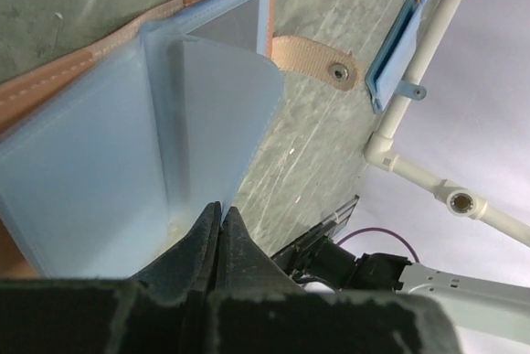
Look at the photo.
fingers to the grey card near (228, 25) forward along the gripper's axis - 66 millimeters
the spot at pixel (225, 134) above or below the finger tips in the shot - above
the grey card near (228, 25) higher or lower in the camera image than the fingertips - higher
